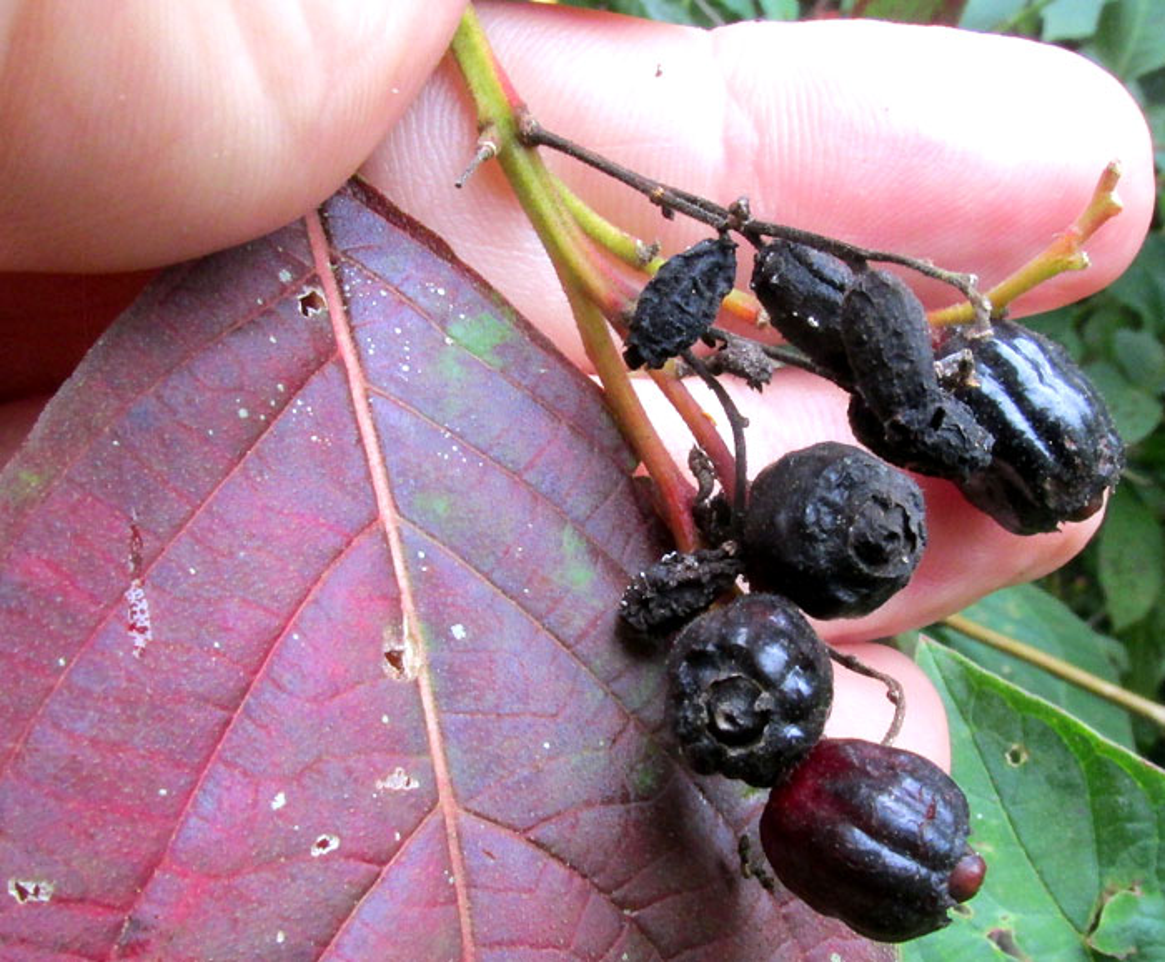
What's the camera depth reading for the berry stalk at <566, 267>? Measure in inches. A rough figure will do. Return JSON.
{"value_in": 4}
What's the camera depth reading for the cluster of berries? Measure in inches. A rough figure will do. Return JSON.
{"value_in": 4}
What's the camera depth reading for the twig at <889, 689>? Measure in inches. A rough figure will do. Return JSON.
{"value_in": 4}
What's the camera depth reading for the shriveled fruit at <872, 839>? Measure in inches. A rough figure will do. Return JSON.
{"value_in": 4}
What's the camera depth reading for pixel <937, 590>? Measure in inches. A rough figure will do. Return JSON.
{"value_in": 6}
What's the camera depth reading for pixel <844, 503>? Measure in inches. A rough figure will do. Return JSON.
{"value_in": 4}
